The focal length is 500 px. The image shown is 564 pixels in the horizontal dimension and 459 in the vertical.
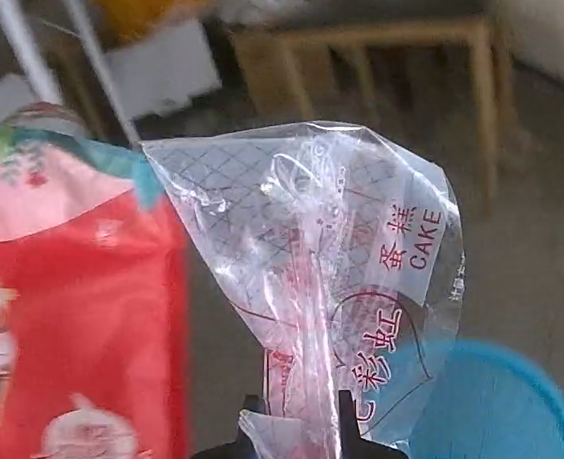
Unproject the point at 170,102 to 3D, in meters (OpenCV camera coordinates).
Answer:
(-0.408, -0.475, 1.753)

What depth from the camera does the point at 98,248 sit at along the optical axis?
16.9cm

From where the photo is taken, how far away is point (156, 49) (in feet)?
5.464

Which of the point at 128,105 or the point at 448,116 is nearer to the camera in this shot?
the point at 448,116

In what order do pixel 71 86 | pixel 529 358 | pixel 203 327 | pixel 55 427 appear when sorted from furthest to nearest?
pixel 71 86
pixel 203 327
pixel 529 358
pixel 55 427

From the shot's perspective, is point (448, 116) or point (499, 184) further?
point (448, 116)

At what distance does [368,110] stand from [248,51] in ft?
1.350

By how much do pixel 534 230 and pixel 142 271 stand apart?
828 mm

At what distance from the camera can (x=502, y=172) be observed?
0.988m

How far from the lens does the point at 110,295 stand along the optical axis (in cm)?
16.6

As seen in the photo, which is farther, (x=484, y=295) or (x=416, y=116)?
(x=416, y=116)

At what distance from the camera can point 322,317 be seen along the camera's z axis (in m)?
0.095

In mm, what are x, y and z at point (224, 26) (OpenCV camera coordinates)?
(-194, -690, 1563)

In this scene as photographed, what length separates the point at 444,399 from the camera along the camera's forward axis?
473mm

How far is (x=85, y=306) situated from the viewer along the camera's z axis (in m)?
0.159

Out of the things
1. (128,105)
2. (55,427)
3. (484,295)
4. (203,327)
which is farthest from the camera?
(128,105)

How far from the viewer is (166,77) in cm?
171.2

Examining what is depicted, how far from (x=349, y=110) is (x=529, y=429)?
3.787 ft

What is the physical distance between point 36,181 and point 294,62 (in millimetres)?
790

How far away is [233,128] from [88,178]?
137.4 cm

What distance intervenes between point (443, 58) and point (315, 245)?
5.209 feet

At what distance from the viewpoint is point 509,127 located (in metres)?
1.115

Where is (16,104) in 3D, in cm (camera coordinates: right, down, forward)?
(-86.8, -43.3, 142.7)
